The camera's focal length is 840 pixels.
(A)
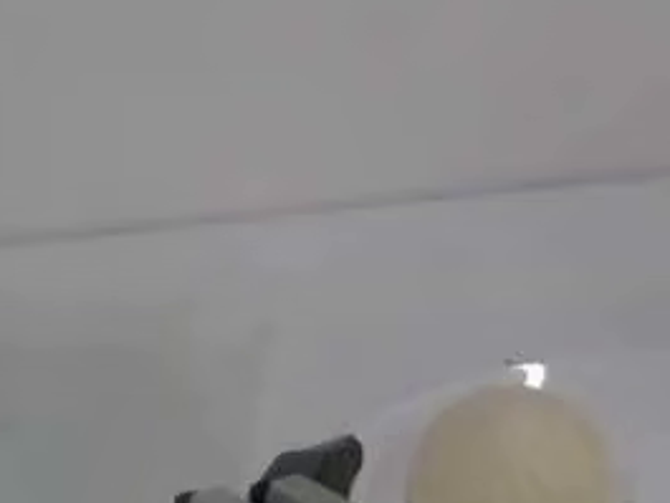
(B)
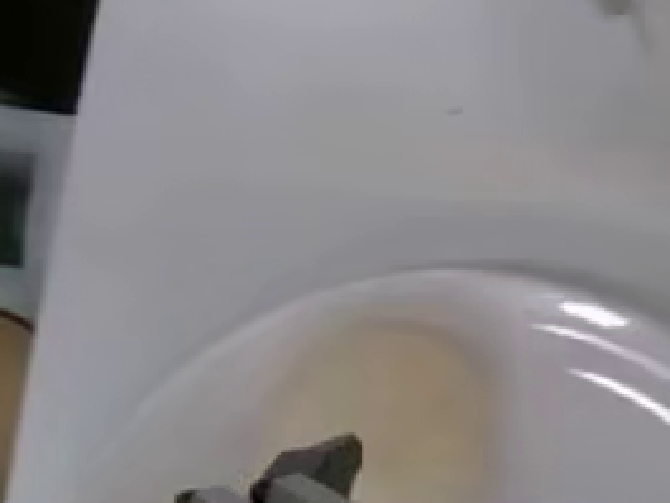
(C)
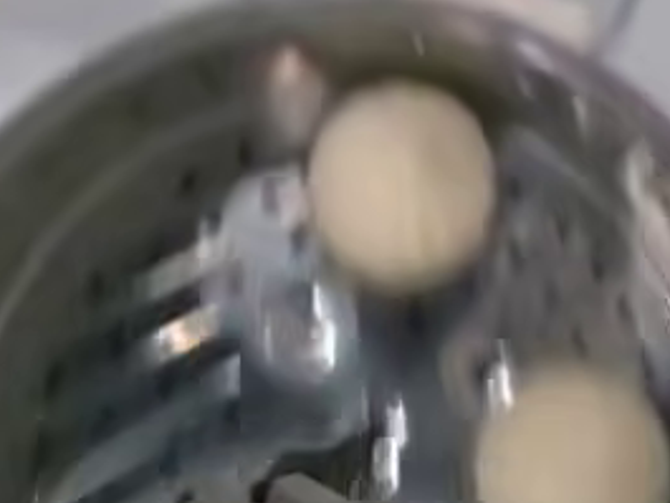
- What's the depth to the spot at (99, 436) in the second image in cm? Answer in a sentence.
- Measured from the camera, the spot at (99, 436) in the second image is 36.3 cm away.
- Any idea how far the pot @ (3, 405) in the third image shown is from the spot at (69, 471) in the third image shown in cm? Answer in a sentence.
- Between the pot @ (3, 405) in the third image shown and the spot at (69, 471) in the third image shown, the distance is 3.3 cm.
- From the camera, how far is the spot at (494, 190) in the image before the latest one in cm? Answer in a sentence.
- The distance from the camera to the spot at (494, 190) in the image before the latest one is 34.2 cm.
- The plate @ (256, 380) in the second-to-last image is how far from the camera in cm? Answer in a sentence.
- The distance between the lens and the plate @ (256, 380) in the second-to-last image is 34.1 cm.
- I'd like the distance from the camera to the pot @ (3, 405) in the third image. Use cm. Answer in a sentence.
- Looking through the camera, the pot @ (3, 405) in the third image is about 31.6 cm away.
